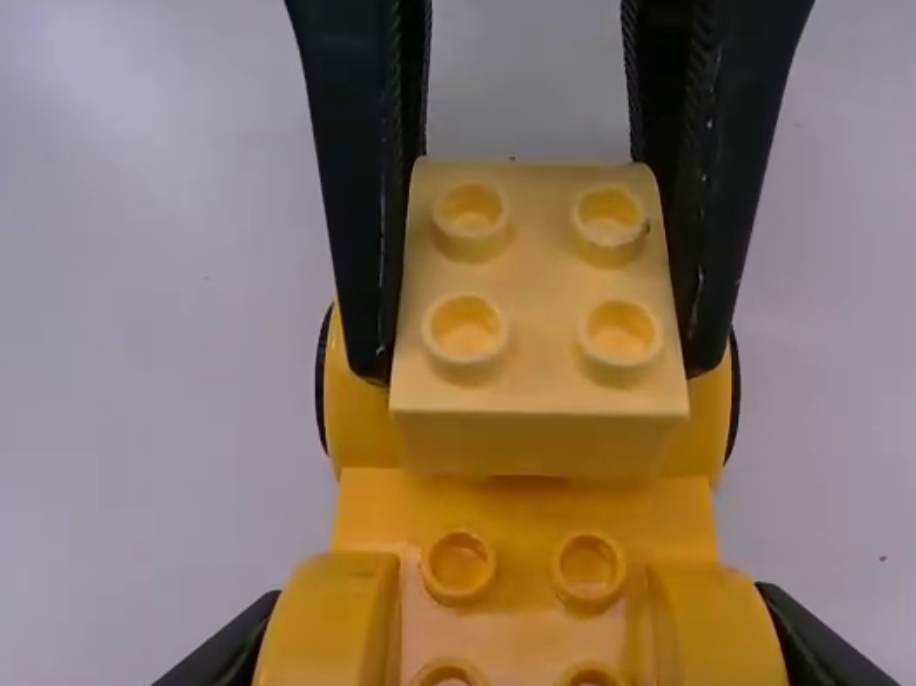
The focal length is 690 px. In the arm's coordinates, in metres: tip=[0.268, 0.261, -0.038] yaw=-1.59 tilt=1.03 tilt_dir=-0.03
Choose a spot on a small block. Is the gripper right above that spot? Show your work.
Small block: at (537, 373)
Where the gripper would land: (522, 629)
Offset right in the picture ≈ 0.002 m
Offset up in the picture ≈ 0.019 m
Picture right, in the arm's axes = (cos(yaw), sin(yaw)) = (cos(-1.59), sin(-1.59)) = (-0.019, -1.000)
Picture up, in the arm's axes = (-sin(yaw), cos(yaw)) = (1.000, -0.019)
Move = offset right × picture right + offset up × picture up = 0.002 × (-0.019, -1.000) + 0.019 × (1.000, -0.019) = (0.019, -0.002) m
Target = tip + move = (0.268, 0.261) + (0.019, -0.002) = (0.287, 0.259) m
Distance to move = √(0.019² + (-0.002)²) = 0.019 m
Lined up (within 0.02 m)? 0.019 < 0.02, so yes
